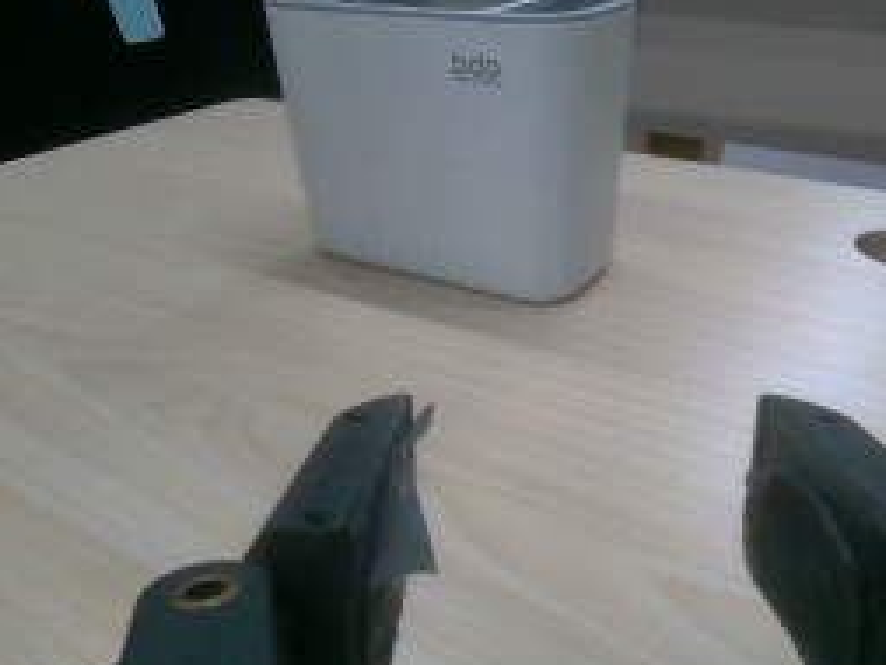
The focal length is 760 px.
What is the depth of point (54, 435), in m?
0.255
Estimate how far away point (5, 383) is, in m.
0.283
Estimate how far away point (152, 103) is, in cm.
79.0
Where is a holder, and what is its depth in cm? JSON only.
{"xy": [464, 141], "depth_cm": 29.3}
